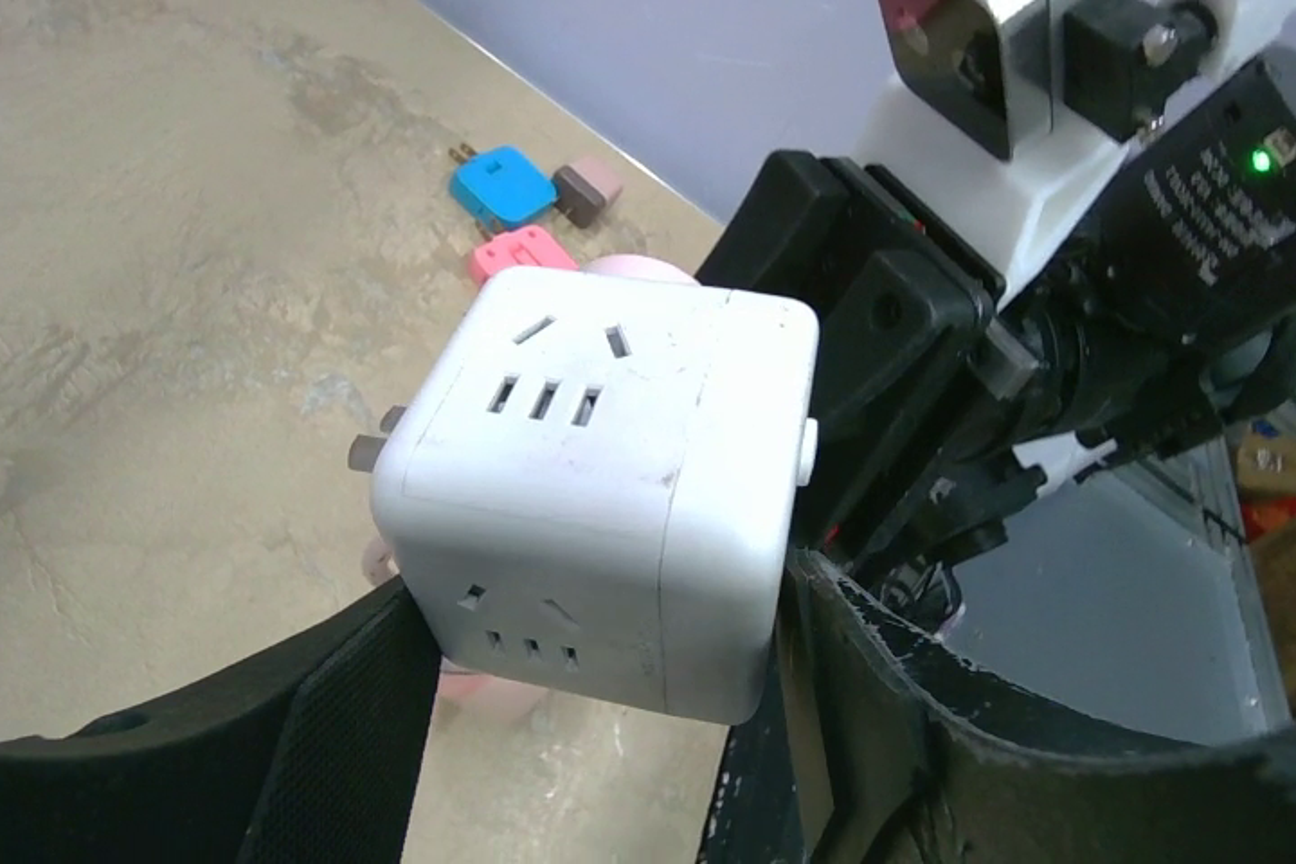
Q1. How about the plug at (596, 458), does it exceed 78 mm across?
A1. no

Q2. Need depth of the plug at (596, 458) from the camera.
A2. 10 cm

